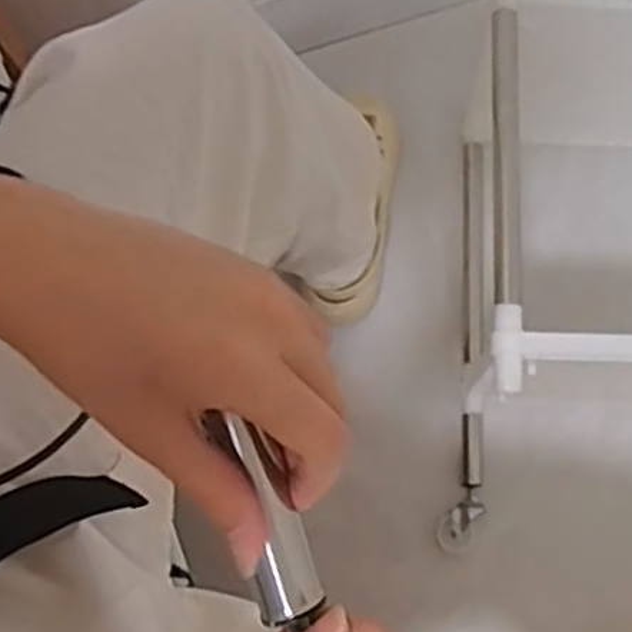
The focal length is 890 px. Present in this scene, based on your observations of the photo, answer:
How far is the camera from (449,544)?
0.895 m

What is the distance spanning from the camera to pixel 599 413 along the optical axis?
906 millimetres

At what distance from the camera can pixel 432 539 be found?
2.942 feet

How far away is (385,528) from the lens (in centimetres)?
89.8

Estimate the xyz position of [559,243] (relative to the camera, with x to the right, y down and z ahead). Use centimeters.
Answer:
(28.1, -8.3, 98.8)

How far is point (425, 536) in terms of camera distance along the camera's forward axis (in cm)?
89.6

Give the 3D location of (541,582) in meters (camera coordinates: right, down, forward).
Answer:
(0.234, 0.273, 0.906)

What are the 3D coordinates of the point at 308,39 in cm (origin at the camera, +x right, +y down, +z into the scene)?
(-0.6, -32.5, 104.0)

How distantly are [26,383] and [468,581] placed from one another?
0.564 meters

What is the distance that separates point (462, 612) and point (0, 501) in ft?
1.844

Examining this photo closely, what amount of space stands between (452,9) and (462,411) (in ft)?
1.557

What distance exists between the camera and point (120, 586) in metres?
0.440

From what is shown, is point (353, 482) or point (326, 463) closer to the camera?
point (326, 463)

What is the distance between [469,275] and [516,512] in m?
0.257

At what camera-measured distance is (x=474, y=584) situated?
893 millimetres

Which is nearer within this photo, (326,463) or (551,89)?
(326,463)

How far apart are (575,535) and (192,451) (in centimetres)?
73.0

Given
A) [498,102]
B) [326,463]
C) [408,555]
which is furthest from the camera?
[408,555]

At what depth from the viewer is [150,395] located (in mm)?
276

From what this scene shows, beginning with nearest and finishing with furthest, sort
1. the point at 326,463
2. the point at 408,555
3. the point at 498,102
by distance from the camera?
the point at 326,463 < the point at 498,102 < the point at 408,555

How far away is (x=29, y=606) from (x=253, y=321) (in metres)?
0.244

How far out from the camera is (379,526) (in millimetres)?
899
